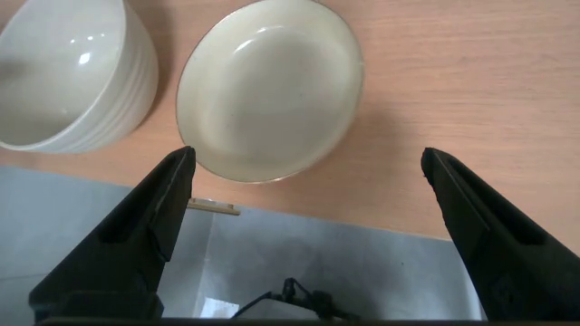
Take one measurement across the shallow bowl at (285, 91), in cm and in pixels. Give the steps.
Real size ≈ 15.7 cm
Edges: (177, 91), (361, 91)
Size in pixels = 361 - 177 = 184 px
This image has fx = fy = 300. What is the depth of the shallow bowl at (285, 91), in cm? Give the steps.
Depth = focal length × real size / size in pixels = 300 × 15.7 / 184 = 25.6 cm
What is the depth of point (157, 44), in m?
0.34
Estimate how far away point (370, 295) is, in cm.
88.3
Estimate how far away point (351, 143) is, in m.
0.23
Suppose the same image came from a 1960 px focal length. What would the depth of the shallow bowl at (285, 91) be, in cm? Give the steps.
Depth = focal length × real size / size in pixels = 1960 × 15.7 / 184 = 167.2 cm
